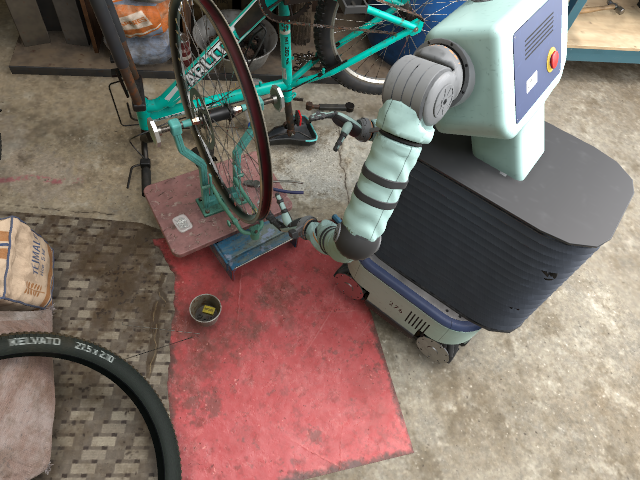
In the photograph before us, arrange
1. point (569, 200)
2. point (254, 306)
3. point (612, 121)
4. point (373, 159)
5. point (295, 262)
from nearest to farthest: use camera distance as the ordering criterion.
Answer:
1. point (373, 159)
2. point (569, 200)
3. point (254, 306)
4. point (295, 262)
5. point (612, 121)

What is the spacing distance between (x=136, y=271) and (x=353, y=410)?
0.787 metres

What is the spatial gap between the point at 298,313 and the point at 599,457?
97.2 cm

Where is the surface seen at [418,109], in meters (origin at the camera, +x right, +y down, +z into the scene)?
(0.161, -0.213, 0.795)

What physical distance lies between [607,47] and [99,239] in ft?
7.352

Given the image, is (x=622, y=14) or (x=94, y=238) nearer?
(x=94, y=238)

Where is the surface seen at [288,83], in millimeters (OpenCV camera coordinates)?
(-107, -530, 1650)

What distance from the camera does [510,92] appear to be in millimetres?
855

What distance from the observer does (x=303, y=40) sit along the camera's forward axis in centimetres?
219.1

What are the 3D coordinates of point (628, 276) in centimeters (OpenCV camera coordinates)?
(113.3, 13.4, 179.0)

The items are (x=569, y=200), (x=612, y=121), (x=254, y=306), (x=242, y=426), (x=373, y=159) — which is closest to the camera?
(x=373, y=159)

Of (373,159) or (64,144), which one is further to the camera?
(64,144)

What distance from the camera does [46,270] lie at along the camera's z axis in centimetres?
138.5

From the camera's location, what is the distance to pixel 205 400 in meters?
1.346

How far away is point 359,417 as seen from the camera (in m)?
1.379

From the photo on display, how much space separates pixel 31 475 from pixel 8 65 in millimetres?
1577

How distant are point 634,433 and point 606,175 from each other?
34.83 inches

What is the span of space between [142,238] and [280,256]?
0.454 m

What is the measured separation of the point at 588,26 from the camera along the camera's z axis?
2.228m

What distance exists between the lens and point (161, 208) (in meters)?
1.537

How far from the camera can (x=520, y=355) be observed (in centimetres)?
155.6

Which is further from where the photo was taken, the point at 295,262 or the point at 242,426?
the point at 295,262

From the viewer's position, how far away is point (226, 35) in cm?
101.2
